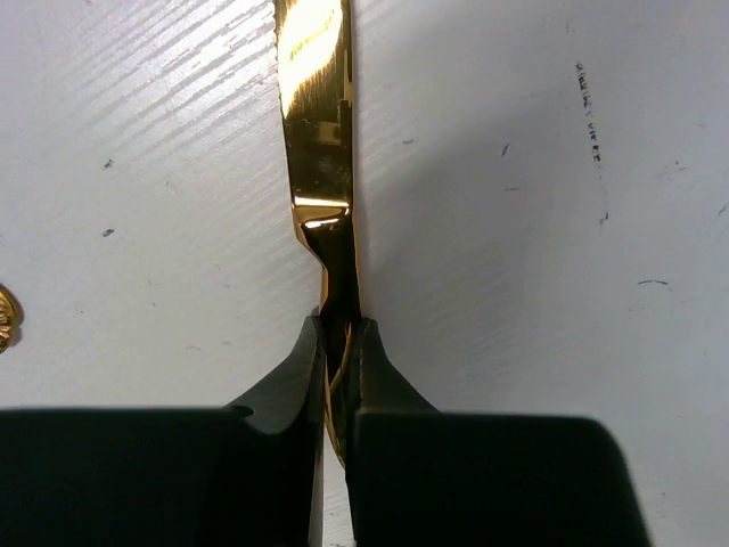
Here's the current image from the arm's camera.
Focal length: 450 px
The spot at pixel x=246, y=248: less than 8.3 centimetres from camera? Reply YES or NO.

NO

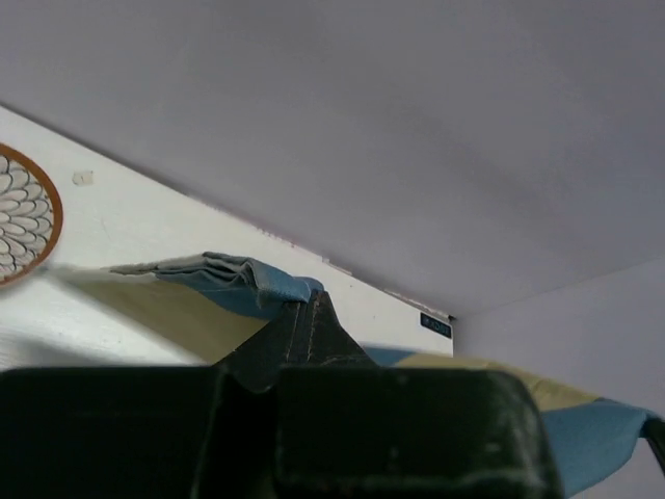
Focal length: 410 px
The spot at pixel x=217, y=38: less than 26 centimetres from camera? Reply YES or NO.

NO

